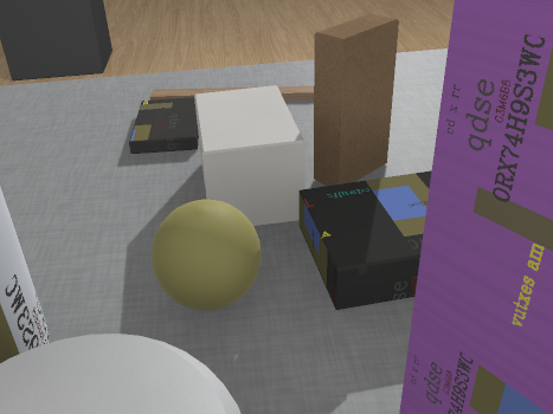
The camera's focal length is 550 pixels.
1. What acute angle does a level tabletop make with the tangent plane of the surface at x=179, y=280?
79 degrees
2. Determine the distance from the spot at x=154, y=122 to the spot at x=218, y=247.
15.7 cm
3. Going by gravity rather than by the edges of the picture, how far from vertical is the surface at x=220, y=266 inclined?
25 degrees
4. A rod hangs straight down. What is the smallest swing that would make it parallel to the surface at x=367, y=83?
0 degrees
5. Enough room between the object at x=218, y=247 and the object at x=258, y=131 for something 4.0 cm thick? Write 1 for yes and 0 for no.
0
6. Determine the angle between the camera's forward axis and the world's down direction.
54 degrees
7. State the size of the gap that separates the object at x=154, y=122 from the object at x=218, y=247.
9.5 cm
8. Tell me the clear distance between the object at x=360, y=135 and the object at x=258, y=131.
1.2 cm
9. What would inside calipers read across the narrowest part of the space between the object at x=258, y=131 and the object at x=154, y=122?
1.5 cm
